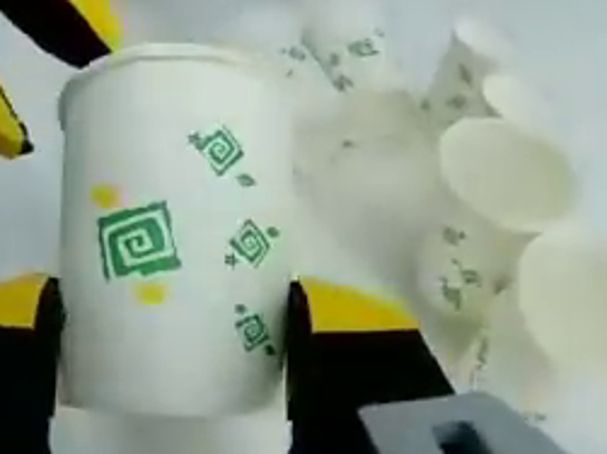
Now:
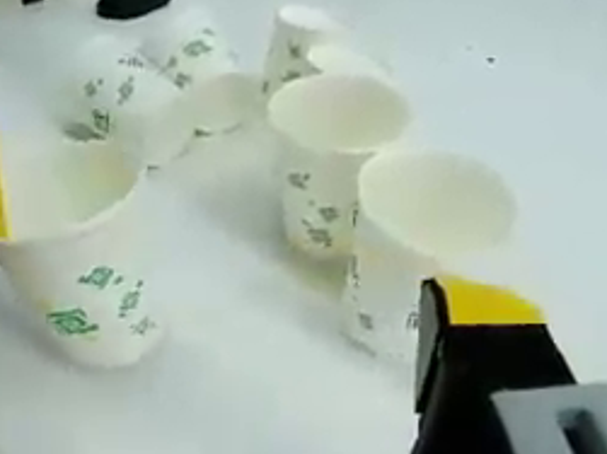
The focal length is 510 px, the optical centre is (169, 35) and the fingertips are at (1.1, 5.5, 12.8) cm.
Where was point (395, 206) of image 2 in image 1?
[547, 300]
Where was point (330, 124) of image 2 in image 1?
[503, 191]
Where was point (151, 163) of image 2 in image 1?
[293, 167]
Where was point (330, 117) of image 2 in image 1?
[506, 184]
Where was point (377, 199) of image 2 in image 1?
[533, 291]
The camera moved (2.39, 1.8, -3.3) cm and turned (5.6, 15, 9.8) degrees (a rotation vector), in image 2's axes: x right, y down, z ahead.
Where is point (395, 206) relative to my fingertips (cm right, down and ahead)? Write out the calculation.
Match in image 1: (547, 300)
Lens distortion: too large to triangulate
Depth ≈ 18.2 cm
Right of the camera ≈ 9.0 cm
Down from the camera ≈ 6.9 cm
From the fingertips = (right, down, depth) - fingertips = (9.0, 6.9, 18.2) - (1.1, 5.5, 12.8) = (7.9, 1.4, 5.4) cm
If I closed now, would that point be between the fingertips? no
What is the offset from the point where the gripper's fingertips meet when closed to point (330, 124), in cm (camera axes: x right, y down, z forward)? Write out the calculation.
Match in image 1: (503, 191)
Lens distortion: too large to triangulate
Depth ≈ 24.3 cm
Right of the camera ≈ 8.0 cm
Down from the camera ≈ 4.4 cm
From the fingertips = (right, down, depth) - fingertips = (8.0, 4.4, 24.3) - (1.1, 5.5, 12.8) = (6.9, -1.1, 11.5) cm
If I closed now, would that point be between the fingertips? no
